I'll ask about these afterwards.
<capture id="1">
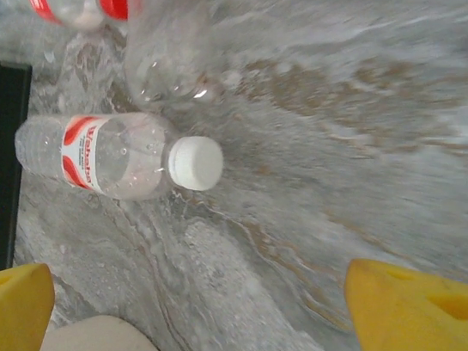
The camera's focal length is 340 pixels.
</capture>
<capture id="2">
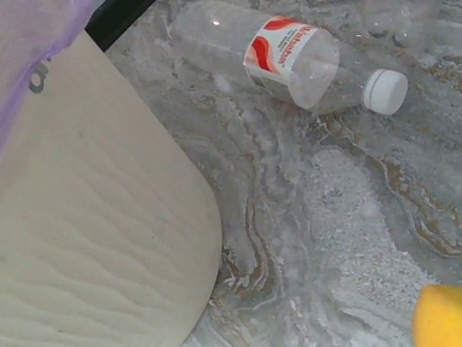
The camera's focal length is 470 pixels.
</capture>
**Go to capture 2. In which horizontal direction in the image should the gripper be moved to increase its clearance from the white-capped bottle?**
left

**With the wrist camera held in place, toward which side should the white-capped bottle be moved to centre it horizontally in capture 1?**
right

